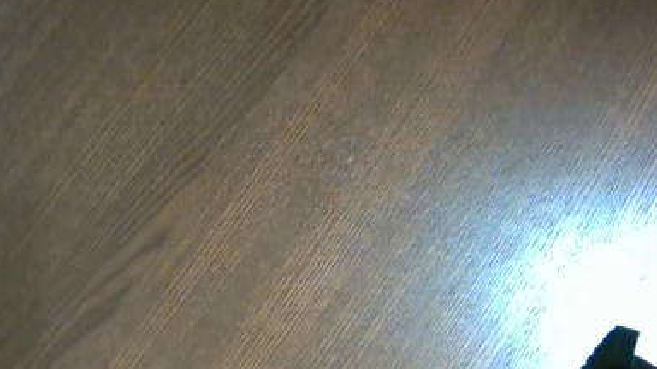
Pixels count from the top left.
Input: How far is pixel <233, 16> to pixel <467, 178>? Report lengths in centimeters.
Output: As the crow flies, pixel <233, 16> to pixel <467, 178> is 17.2 cm.
Input: Can you tell how far pixel <82, 175> is from the camera? Report lengths in centimeters.
Output: Pixel <82, 175> sits 31.3 cm from the camera.
Input: Please determine how far apart pixel <180, 342> and pixel <343, 113> are. Report lengths in centimeters.
Output: The vector from pixel <180, 342> to pixel <343, 113> has a length of 16.3 cm.
Input: How far from pixel <82, 175> is pixel <464, 265>? Report lengths in centimeters.
Output: A string stretched from pixel <464, 265> to pixel <82, 175> would measure 22.8 cm.
Input: Pixel <180, 342> — depth? Report lengths in centimeters.
Output: Pixel <180, 342> lies at roughly 30.4 cm from the camera.
Input: camera to pixel <620, 229> distance pls
Report lengths in centimeters.
Output: Judging by eye, pixel <620, 229> is 34.2 cm from the camera.
Input: What is the distance between the camera and pixel <464, 265>? Report lengths in centimeters.
Output: In this image, the depth of pixel <464, 265> is roughly 32.9 cm.
